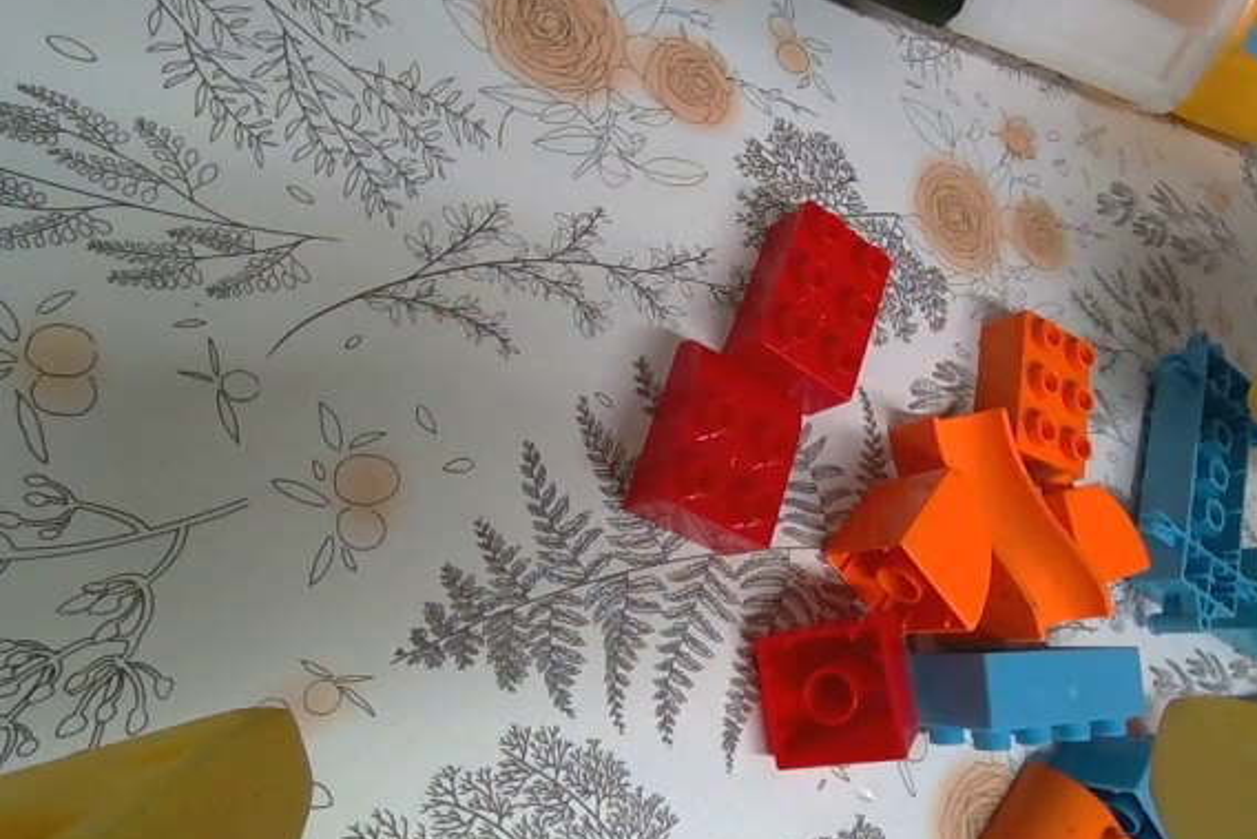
Operator: In a photo editor, should I drag the blue brick located at <1030, 696> right or left to bring it horizontally closer to the red lego located at <804, 326>?
Robot: left
Operator: Along the camera's left-right direction, which way would the blue brick located at <1030, 696> have to move to get closer to the red lego located at <804, 326>: right or left?
Robot: left
